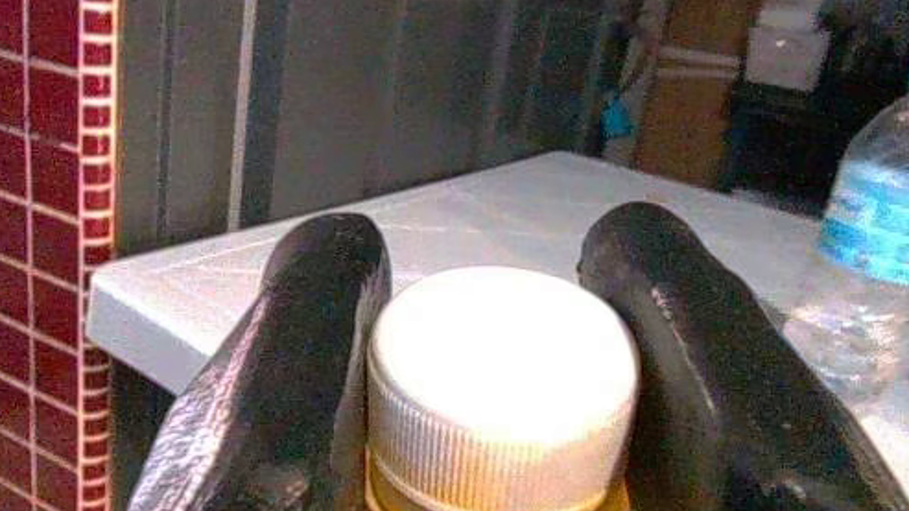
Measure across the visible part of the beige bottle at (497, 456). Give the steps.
Real size: about 2.4 cm
Edges: (369, 456), (624, 456)
Size in the image = 624 - 369 = 255 px
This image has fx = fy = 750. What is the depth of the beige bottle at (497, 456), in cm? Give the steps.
Depth = focal length * real size / size in the image = 750 * 2.4 / 255 = 7.1 cm
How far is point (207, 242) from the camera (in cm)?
54.8
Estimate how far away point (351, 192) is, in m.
0.700
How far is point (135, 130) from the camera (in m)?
0.510
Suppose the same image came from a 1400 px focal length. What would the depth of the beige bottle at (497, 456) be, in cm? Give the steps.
Depth = focal length * real size / size in the image = 1400 * 2.4 / 255 = 13.2 cm
